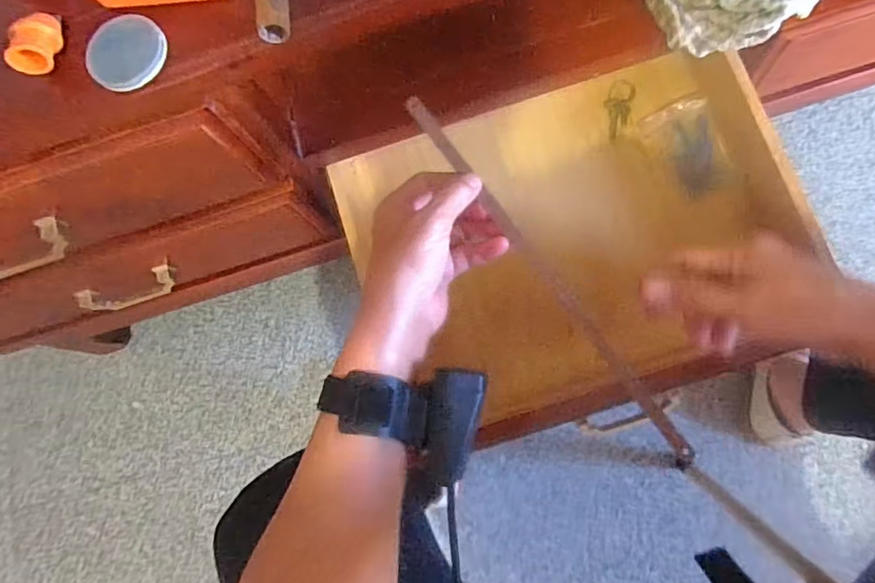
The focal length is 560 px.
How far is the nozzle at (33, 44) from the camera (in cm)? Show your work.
Edge pixels: (35, 13), (35, 76)
Actual size ≈ 4.2 cm
Apparent size = 76 - 13 = 63 px
Distance from the camera = focal length · actual size / apparent size = 560 · 4.2 / 63 = 37.3 cm
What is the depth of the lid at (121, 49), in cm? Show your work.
Edge pixels: (84, 53), (168, 52)
Actual size ≈ 5.6 cm
Apparent size = √((168 - 84)² + (53 - 52)²) = 84 px
Distance from the camera = focal length · actual size / apparent size = 560 · 5.6 / 84 = 37.3 cm
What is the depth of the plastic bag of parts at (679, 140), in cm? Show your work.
Edge pixels: (666, 105), (711, 192)
Actual size ≈ 11.1 cm
Apparent size = √((711 - 666)² + (192 - 105)²) = 98 px
Distance from the camera = focal length · actual size / apparent size = 560 · 11.1 / 98 = 63.4 cm
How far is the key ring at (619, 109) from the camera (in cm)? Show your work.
Edge pixels: (624, 79), (610, 140)
Actual size ≈ 7.3 cm
Apparent size = √((624 - 610)² + (140 - 79)²) = 63 px
Distance from the camera = focal length · actual size / apparent size = 560 · 7.3 / 63 = 64.9 cm
